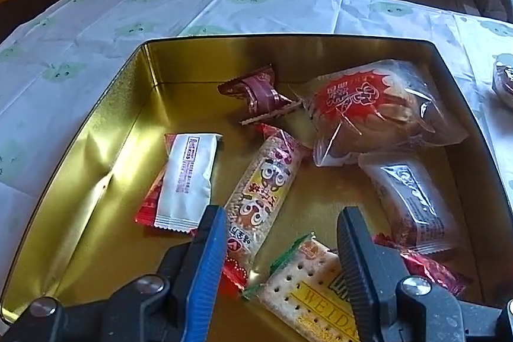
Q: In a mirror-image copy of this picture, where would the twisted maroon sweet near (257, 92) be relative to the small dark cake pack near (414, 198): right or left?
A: right
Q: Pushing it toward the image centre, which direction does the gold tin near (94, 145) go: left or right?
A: right
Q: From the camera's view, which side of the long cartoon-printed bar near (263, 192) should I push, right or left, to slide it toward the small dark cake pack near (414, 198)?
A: left
